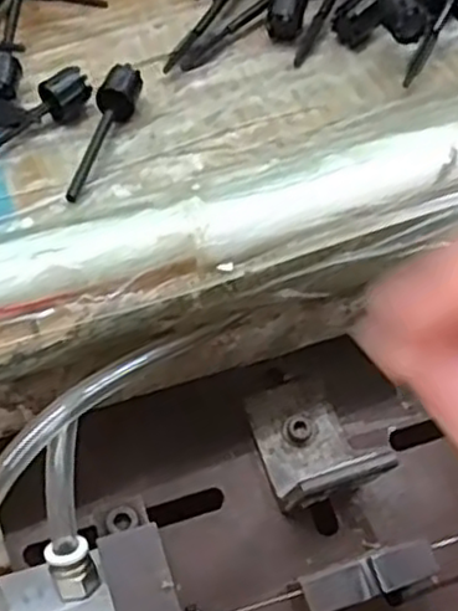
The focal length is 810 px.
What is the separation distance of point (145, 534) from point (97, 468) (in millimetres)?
82

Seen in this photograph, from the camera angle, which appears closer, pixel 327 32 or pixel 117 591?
pixel 117 591

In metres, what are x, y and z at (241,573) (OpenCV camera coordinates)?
(0.005, 0.104, 0.305)

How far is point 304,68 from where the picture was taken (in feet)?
1.104

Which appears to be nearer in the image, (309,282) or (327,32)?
(309,282)

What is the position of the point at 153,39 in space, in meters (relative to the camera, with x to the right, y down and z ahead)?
(-0.032, -0.107, 0.348)

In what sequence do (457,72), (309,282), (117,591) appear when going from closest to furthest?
(117,591) < (309,282) < (457,72)

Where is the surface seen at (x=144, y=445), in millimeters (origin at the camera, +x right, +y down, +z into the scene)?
(-35, 57, 327)

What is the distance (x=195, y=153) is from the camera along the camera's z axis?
0.997 ft

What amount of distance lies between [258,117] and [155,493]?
0.150 m

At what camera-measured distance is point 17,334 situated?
0.253 m

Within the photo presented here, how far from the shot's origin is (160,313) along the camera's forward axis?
26.4cm

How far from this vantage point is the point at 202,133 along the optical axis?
314mm

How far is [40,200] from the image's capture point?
0.946 feet

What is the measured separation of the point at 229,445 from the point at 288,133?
0.401 feet

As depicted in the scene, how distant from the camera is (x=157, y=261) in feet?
0.847

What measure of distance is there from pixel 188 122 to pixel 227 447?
127 millimetres

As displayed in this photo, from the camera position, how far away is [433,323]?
0.155 meters

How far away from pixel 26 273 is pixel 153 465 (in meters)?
0.110

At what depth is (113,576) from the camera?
0.776 feet

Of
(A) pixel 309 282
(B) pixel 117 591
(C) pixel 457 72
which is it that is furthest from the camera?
(C) pixel 457 72

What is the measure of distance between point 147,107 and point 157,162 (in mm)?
36
